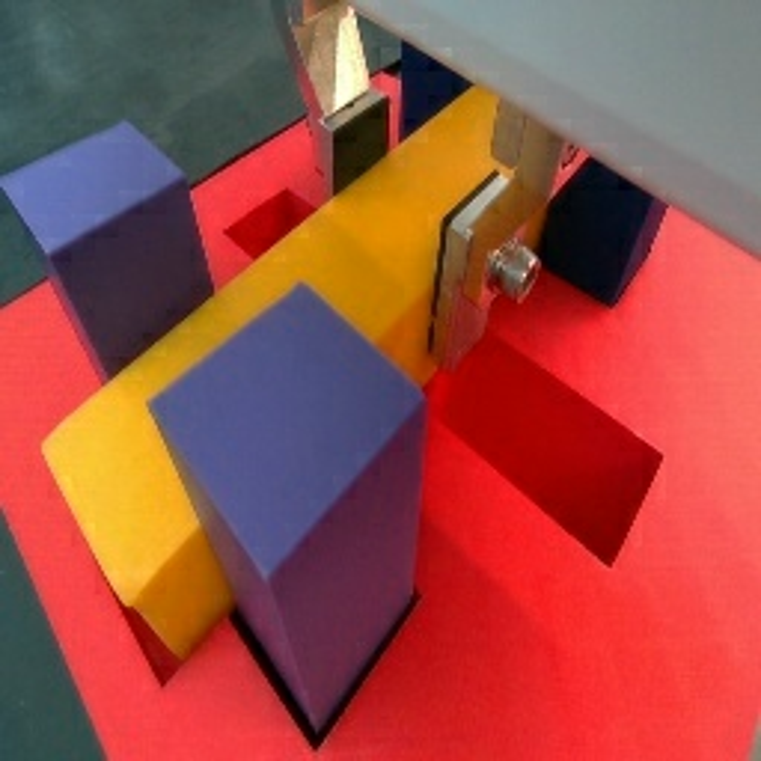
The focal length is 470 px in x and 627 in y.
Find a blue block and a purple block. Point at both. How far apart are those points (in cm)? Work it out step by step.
Blue block: at (601, 227), depth ≈ 14.8 cm
Purple block: at (298, 447), depth ≈ 6.8 cm
Gap across the image ≈ 9.5 cm
Depth gap = 14.8 - 6.8 = 8.0 cm
Straight-line distance = √(gap across the image² + depth gap²) = √(9.5² + 8.0²) = 12.4 cm
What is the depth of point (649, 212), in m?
0.137
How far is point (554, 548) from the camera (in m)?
0.115
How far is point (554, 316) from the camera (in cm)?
15.8
